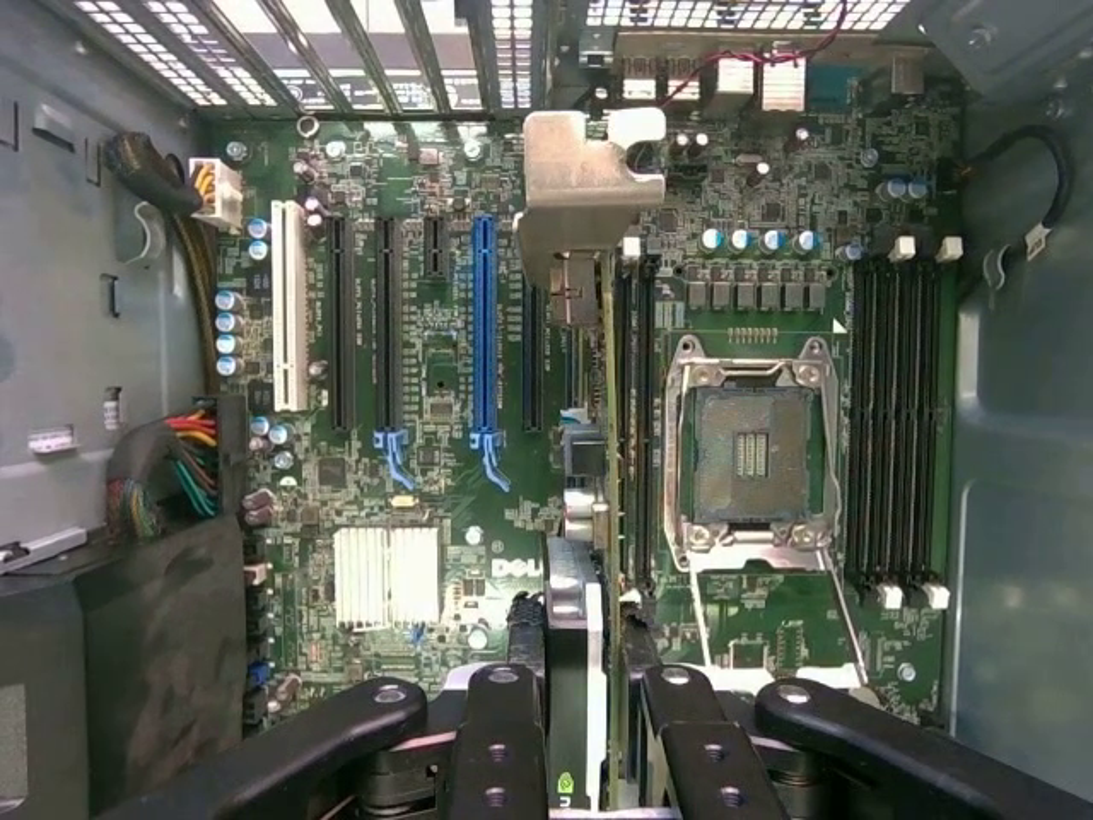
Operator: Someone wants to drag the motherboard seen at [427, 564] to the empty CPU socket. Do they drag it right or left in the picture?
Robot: right
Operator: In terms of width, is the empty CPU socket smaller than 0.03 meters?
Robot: Nope.
